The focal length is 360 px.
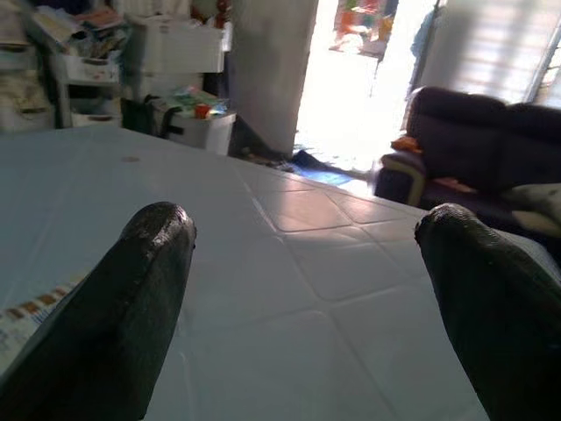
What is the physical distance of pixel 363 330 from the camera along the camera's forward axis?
0.234m

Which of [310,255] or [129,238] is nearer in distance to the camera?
[129,238]

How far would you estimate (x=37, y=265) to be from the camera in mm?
254

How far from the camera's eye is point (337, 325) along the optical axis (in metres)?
0.234

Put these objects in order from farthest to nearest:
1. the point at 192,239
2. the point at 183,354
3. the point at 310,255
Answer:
the point at 310,255 > the point at 183,354 > the point at 192,239

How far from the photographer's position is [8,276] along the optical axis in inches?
9.44

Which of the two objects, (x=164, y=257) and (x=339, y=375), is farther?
(x=339, y=375)

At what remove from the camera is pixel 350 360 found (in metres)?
0.210

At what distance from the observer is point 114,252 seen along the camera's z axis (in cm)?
7.3

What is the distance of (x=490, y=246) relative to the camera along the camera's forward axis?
75 mm

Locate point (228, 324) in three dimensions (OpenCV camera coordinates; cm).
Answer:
(-3.3, 7.4, 22.1)

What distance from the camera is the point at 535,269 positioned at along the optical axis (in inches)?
2.68

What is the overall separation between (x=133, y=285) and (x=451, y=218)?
75 mm

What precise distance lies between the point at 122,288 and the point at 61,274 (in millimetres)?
227

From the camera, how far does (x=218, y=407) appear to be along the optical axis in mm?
169

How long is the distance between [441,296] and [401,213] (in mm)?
378

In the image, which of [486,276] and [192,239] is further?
[192,239]

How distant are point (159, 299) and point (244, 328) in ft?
0.523

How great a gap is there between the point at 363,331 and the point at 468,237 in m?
0.170

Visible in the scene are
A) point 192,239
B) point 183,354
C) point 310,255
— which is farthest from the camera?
point 310,255

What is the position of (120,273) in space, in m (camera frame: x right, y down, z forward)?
(-0.031, 0.013, 0.068)

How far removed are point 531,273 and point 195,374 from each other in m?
0.167

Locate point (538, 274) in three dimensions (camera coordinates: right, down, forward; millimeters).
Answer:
(49, 13, 67)
